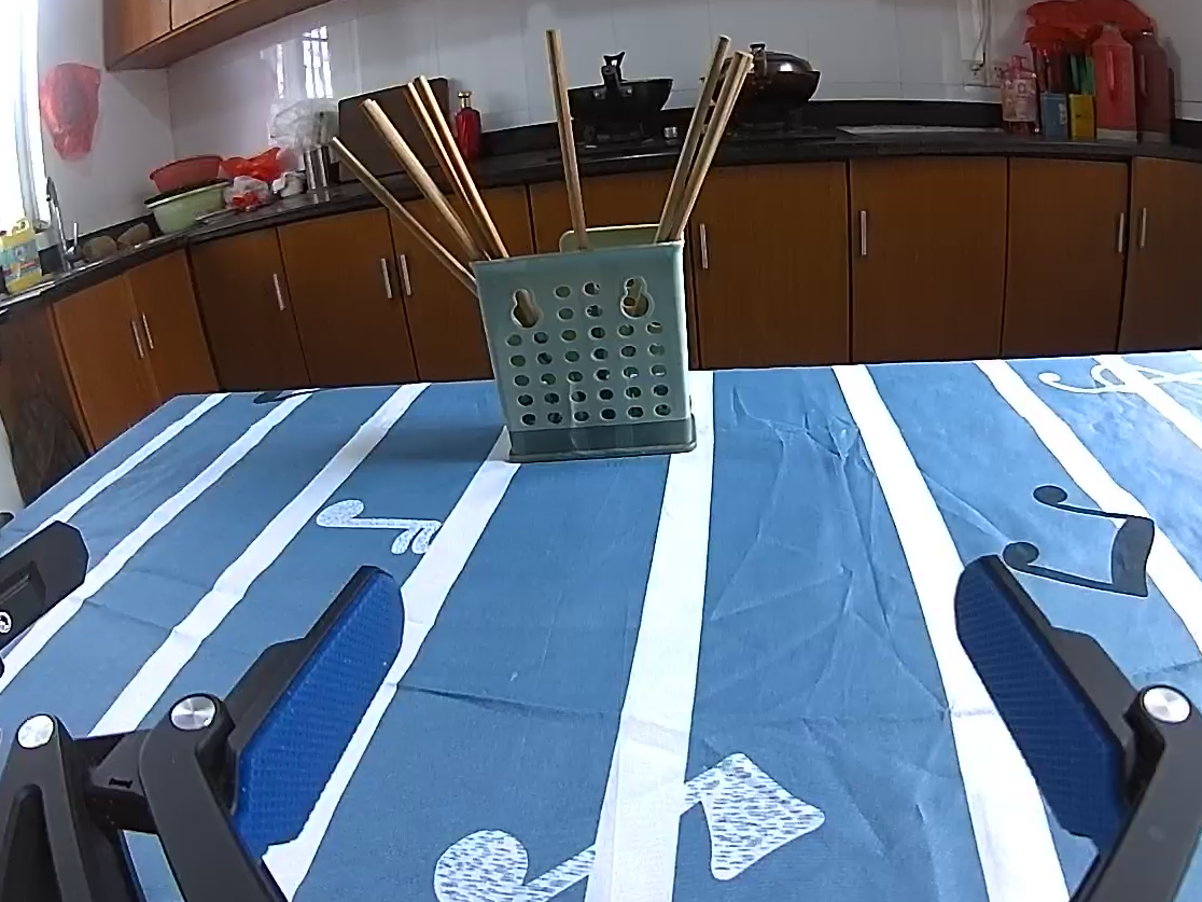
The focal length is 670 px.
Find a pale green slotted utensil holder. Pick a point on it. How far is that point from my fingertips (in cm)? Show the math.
Where the fingertips would meet: at (686, 560), depth: about 12.9 cm
Pale green slotted utensil holder: at (583, 331), depth: about 40.8 cm
Forward = object depth - fingertip depth = 40.8 - 12.9 = 27.9 cm
Right of the fingertips: about -6.1 cm
Down from the fingertips: about -6.4 cm
Distance = sqrt(forward^2 + right^2 + down^2) = sqrt(27.9^2 + (-6.1)^2 + (-6.4)^2) = 29.3 cm
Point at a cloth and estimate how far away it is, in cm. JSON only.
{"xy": [684, 782], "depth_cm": 20.8}
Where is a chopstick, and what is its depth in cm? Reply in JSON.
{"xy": [679, 175], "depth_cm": 36.4}
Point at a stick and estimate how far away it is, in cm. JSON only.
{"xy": [391, 136], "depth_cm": 33.5}
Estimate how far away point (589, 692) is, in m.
0.253
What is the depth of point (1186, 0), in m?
1.312
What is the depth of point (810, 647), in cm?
26.8
